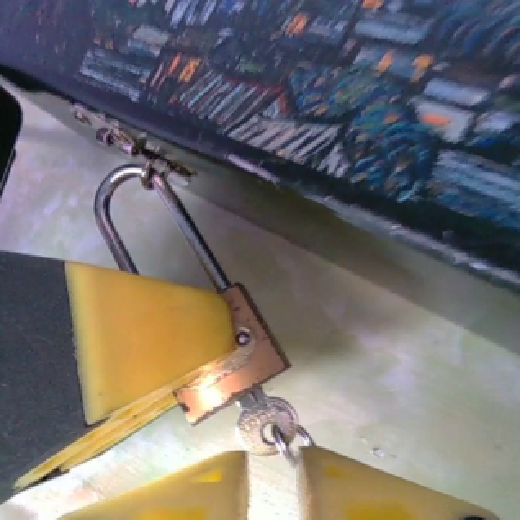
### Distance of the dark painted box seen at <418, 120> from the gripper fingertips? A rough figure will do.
69 mm

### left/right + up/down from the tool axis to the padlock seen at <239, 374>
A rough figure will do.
8 mm left; 4 mm up

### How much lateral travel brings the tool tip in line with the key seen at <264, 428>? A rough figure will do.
2 mm left

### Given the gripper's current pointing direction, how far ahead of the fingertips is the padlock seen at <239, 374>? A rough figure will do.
27 mm

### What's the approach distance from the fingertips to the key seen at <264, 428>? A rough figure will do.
23 mm

